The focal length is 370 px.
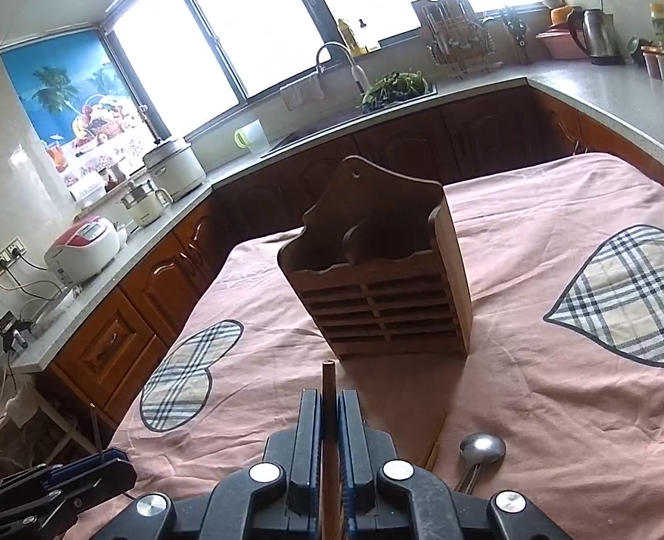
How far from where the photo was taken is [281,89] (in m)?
1.811

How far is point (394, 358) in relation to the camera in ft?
1.141

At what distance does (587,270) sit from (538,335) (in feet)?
0.345

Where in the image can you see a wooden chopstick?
[328,463]

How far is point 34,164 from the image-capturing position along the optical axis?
1.282 meters

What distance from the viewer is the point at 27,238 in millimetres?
1198

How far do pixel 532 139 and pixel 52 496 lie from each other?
148.2 cm

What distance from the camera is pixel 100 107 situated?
5.940ft

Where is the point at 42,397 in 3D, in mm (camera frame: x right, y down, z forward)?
(-915, 377, 841)

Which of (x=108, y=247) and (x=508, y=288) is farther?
(x=108, y=247)

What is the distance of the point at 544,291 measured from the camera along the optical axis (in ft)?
1.082

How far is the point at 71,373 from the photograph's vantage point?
2.783ft

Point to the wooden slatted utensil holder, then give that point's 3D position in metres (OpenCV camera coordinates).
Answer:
(383, 295), at (0.044, 0.022, 0.309)

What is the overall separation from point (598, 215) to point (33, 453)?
1.556 meters

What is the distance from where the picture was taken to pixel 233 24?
71.36 inches

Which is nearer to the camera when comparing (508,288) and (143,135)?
(508,288)

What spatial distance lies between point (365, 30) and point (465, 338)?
1.832 metres

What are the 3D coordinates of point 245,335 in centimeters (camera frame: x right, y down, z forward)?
(-12.0, 9.0, 49.6)

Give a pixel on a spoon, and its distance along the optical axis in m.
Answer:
[480, 451], 0.223 m
